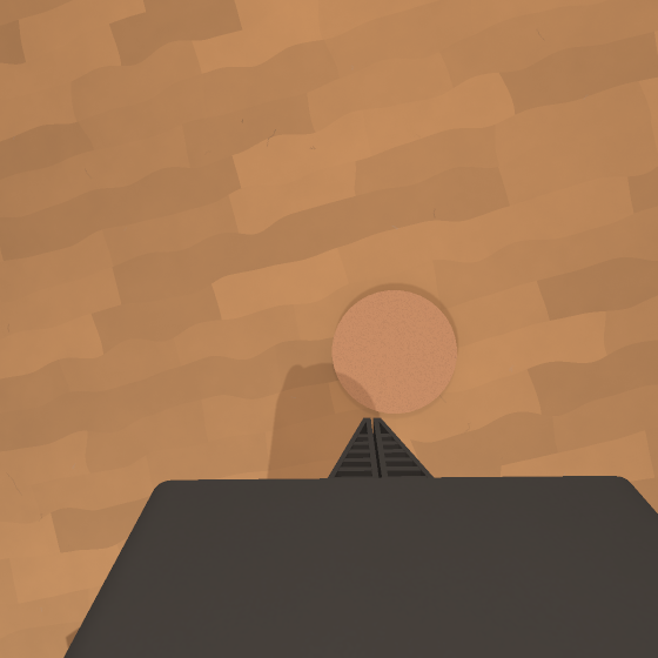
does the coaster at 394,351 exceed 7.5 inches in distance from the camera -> Yes.
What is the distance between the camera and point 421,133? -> 14.0 inches.
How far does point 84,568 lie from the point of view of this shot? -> 15.7 inches.
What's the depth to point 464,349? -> 14.0 inches.
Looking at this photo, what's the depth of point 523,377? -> 13.8 inches.
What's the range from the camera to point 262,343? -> 14.7 inches.
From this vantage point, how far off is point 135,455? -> 15.3 inches.
